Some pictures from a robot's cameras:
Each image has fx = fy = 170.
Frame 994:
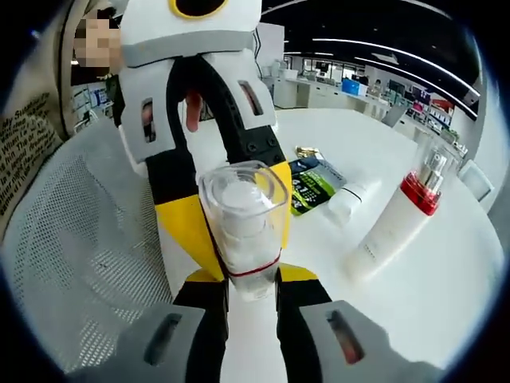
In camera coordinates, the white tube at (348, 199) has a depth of 209 millimetres.
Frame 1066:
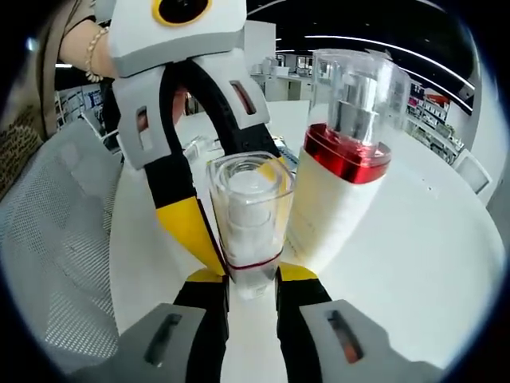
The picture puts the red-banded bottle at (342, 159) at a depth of 57 millimetres.
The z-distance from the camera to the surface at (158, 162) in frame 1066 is 70 millimetres.
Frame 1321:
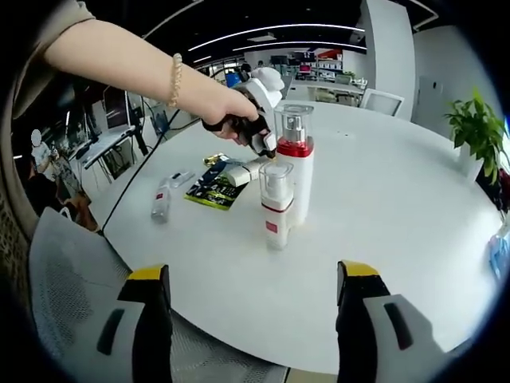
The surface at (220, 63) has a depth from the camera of 4242 millimetres.
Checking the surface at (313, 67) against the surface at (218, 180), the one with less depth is the surface at (218, 180).
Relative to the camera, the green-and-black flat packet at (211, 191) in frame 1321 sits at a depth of 331 millimetres.
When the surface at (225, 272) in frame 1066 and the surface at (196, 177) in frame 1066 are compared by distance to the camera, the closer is the surface at (225, 272) in frame 1066.
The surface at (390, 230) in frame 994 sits 97 millimetres from the camera.
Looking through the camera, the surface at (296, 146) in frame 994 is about 380 millimetres away.
